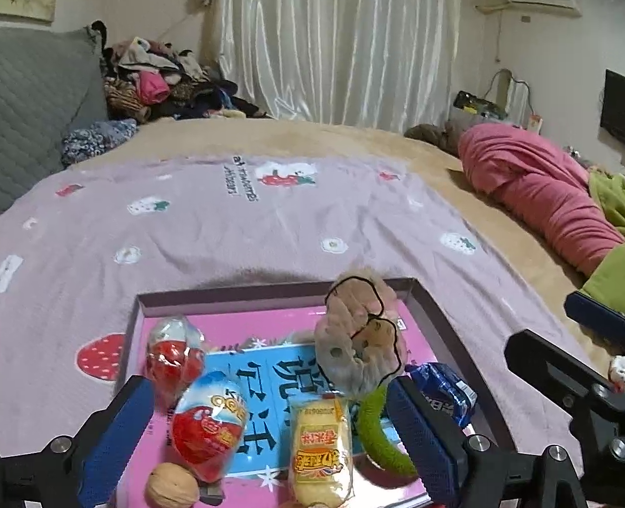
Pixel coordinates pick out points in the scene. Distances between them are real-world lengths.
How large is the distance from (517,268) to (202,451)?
1.861 ft

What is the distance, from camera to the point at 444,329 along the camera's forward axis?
296 millimetres

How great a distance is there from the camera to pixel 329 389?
24.2cm

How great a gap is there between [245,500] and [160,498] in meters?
0.059

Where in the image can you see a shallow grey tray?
(431, 303)

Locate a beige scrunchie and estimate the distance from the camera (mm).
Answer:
(358, 335), 247 mm

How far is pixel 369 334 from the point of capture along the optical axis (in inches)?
9.76

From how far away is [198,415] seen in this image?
159 mm

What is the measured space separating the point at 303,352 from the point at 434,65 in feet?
10.190

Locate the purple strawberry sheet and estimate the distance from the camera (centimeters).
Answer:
(228, 230), 41.9 centimeters

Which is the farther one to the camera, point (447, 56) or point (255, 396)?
point (447, 56)

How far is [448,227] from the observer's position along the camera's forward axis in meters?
0.544

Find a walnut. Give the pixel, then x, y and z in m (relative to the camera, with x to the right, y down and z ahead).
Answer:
(172, 491), at (-0.082, 0.142, 0.132)

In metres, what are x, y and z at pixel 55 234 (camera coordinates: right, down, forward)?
(-0.394, -0.045, 0.359)

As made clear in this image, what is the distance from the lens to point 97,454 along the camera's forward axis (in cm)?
5.3

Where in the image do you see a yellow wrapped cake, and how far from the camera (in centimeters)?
[321,456], 16.4 centimeters

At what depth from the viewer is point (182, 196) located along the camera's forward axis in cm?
50.1

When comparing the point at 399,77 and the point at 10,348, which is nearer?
the point at 10,348

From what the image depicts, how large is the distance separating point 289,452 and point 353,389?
0.235 ft

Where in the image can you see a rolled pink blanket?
[544, 195]

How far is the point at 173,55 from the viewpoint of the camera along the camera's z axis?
147.8cm

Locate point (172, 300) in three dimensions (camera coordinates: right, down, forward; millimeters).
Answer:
(-137, 44, 277)
